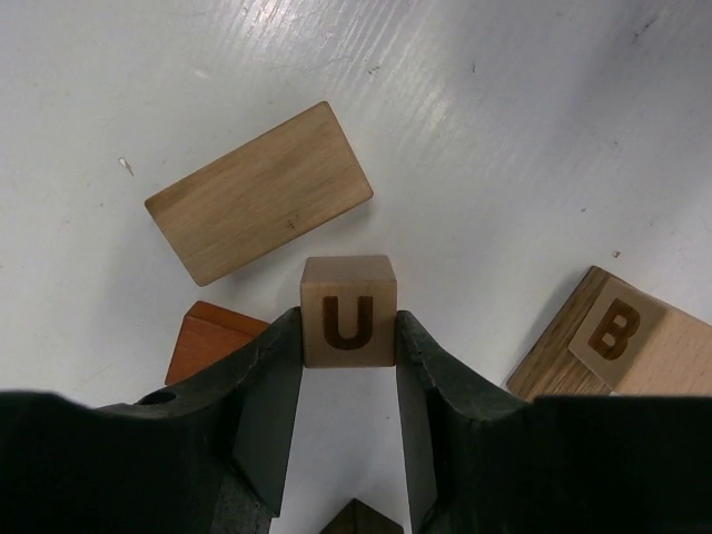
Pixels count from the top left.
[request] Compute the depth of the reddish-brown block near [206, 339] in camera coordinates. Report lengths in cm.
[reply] About 15.2 centimeters
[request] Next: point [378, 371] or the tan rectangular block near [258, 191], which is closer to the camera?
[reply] The tan rectangular block near [258, 191]
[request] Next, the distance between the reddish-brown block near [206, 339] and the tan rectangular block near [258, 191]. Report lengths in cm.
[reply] About 6.0 centimeters
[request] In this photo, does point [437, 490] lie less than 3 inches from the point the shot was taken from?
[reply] Yes
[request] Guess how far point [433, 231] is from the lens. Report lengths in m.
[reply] About 0.158 meters
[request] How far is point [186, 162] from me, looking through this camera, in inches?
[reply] About 5.8 inches
